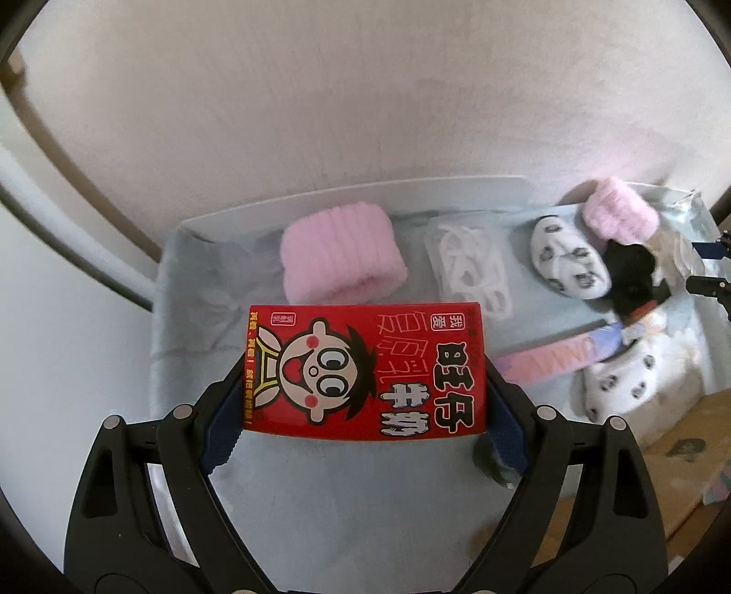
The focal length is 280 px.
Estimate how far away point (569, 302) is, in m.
0.158
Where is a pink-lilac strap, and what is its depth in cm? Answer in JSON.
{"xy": [562, 359], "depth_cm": 14.0}
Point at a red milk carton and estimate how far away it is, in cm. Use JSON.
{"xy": [364, 370], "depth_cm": 9.0}
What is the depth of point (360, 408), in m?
0.086
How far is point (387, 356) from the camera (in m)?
0.091
